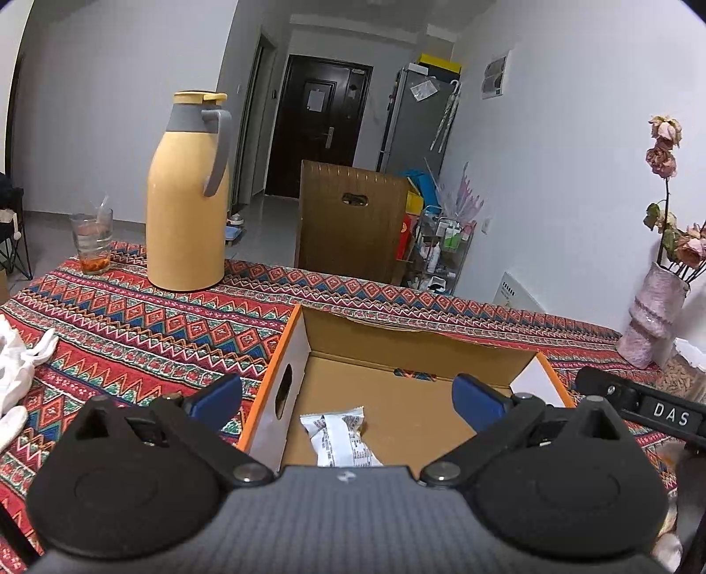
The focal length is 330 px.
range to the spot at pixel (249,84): 2836 millimeters
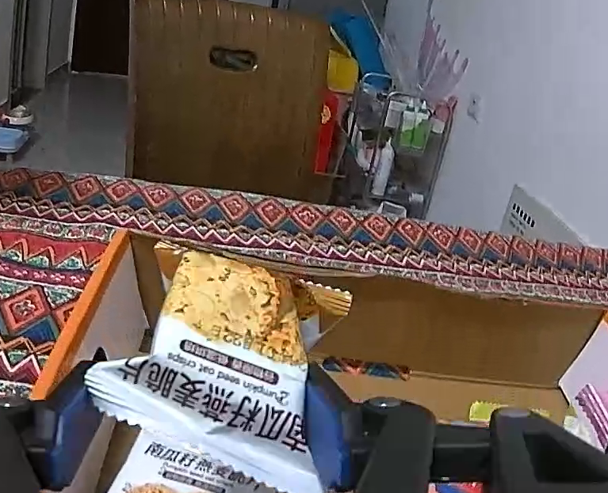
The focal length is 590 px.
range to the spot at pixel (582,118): 1284 millimeters
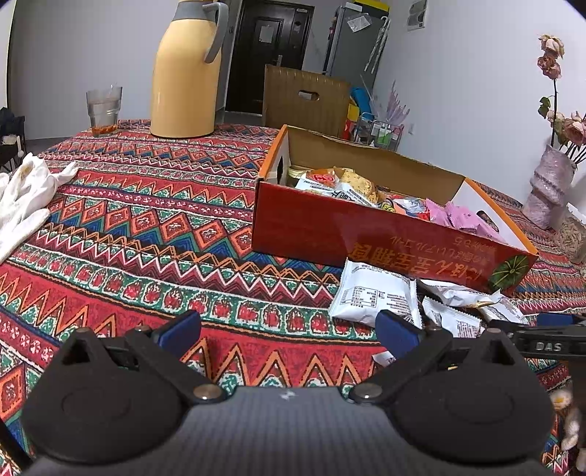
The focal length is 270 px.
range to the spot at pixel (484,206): 338 millimeters
